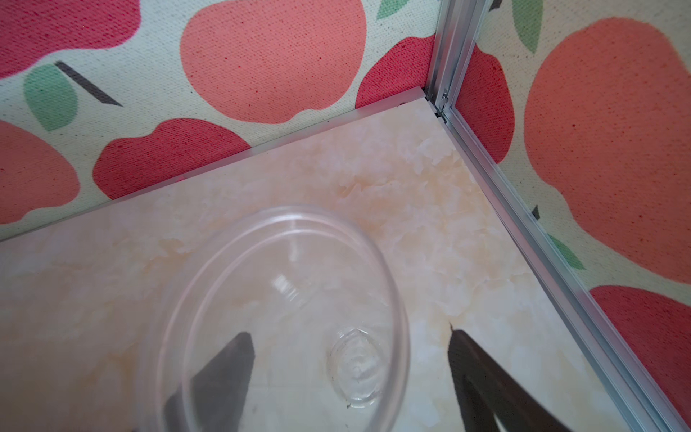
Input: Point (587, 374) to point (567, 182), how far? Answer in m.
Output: 0.152
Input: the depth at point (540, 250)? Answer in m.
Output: 0.257
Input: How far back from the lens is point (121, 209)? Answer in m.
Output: 0.279
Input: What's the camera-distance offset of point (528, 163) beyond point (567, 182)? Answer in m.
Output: 0.035
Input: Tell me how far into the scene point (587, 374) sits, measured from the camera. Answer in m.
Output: 0.179
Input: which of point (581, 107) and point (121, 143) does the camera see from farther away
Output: point (121, 143)
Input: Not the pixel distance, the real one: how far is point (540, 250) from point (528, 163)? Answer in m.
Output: 0.088
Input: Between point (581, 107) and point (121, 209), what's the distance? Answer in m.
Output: 0.470
